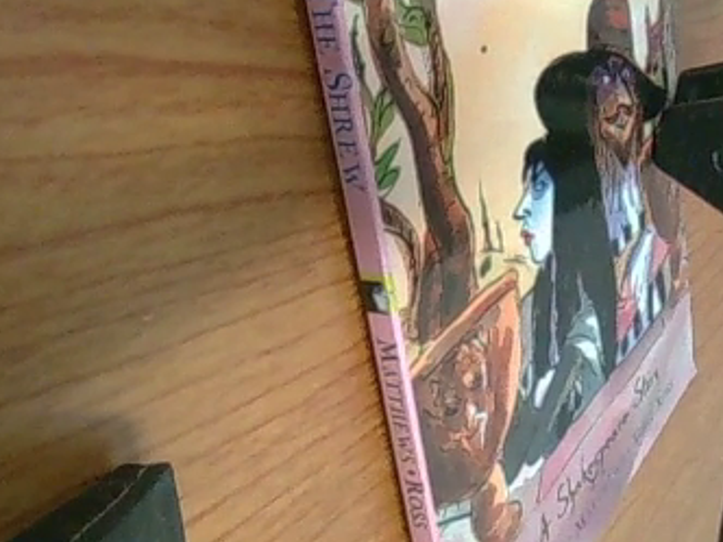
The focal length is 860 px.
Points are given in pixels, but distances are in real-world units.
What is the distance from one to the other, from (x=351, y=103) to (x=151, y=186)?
31 millimetres

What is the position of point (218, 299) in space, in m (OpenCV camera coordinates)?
(-0.017, 0.003, 0.105)

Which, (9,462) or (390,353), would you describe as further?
(390,353)

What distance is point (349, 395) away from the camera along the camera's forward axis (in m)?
0.130

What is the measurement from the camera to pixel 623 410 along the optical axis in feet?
0.709

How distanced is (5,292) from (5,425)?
13mm

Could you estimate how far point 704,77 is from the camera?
0.664 feet

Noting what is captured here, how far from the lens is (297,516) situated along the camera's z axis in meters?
0.124

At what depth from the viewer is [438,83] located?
0.127m

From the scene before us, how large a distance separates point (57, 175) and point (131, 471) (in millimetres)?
32

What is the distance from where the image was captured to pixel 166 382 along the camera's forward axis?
10.1cm

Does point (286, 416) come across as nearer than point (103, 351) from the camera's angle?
No

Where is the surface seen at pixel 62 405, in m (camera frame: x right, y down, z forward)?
(-0.030, 0.013, 0.090)

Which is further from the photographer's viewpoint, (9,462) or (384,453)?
(384,453)

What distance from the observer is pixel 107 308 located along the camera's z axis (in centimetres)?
9.2

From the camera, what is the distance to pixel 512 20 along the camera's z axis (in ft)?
0.463

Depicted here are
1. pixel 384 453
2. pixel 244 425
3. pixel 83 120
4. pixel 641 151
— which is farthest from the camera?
pixel 641 151

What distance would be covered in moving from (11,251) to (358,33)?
0.170 ft

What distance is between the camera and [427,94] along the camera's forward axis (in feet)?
0.411

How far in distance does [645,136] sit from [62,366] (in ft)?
0.502

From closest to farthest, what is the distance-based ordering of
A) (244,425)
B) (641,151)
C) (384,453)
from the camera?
(244,425)
(384,453)
(641,151)

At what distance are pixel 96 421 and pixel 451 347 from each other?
0.213 ft

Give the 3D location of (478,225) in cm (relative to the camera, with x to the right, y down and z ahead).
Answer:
(2.0, -0.8, 14.3)
